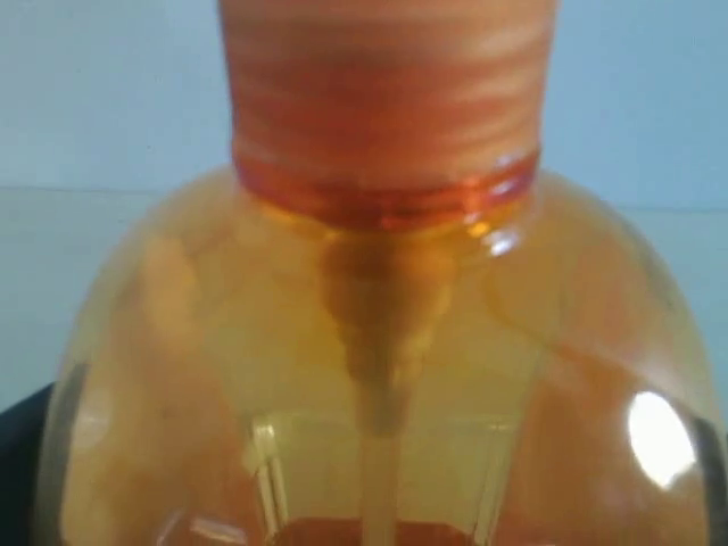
What's the camera's distance to point (116,234)?

Around 18 inches.

the depth at point (69,123)?

19 inches or so.

Need to know the nearer one: point (713,280) or point (559,200).

I'd say point (713,280).

Along the viewing direction, how far away is point (42,317)?

The depth is 15 inches.

Estimate depth: point (697,102).

18 inches.

